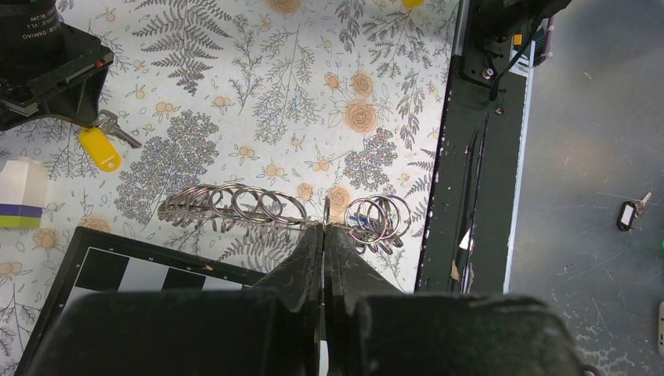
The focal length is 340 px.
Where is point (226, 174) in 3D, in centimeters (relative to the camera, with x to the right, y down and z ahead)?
(-11.5, -1.9, 36.3)

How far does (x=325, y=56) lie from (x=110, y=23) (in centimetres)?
23.3

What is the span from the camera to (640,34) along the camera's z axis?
1.836 feet

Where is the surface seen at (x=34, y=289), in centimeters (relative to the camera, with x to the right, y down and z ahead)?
(-27.4, 9.0, 30.6)

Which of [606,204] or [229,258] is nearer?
[229,258]

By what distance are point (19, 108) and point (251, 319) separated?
26.7 centimetres

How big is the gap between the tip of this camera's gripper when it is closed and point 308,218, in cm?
23.3

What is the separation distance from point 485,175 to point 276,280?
16.64 inches

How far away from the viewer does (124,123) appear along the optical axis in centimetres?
34.3

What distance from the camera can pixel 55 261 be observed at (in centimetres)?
31.3

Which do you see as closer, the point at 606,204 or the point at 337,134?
the point at 337,134

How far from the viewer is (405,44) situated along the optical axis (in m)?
0.443

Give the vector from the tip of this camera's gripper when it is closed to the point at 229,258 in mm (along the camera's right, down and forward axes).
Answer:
(-108, 51, 204)

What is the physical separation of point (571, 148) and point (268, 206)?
446mm

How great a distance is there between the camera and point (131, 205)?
1.101ft

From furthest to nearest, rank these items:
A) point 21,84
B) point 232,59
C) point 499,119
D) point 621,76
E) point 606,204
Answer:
point 621,76 > point 606,204 > point 499,119 > point 232,59 > point 21,84

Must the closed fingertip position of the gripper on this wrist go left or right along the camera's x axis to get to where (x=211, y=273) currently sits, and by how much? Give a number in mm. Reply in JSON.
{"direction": "left", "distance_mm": 117}

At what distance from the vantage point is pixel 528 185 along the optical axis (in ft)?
1.518

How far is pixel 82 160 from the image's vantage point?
1.079 feet

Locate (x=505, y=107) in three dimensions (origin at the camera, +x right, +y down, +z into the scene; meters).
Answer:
(0.240, -0.117, 0.468)

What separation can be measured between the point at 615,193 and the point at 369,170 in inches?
15.60

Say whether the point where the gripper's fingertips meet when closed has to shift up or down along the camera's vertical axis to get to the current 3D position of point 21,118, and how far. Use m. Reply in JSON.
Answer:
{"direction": "up", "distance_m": 0.069}

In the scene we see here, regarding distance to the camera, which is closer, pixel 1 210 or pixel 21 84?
pixel 21 84

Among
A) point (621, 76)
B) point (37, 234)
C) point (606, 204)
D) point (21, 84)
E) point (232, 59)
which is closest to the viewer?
point (21, 84)

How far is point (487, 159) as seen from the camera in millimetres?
449

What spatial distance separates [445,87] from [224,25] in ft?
0.946

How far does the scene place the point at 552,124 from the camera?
48.7cm
